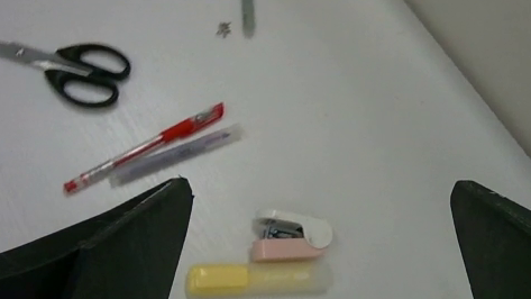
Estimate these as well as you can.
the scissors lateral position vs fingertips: left: 0.22 m
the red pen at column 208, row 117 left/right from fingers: left: 0.10 m
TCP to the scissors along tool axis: 0.20 m
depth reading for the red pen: 0.41 m
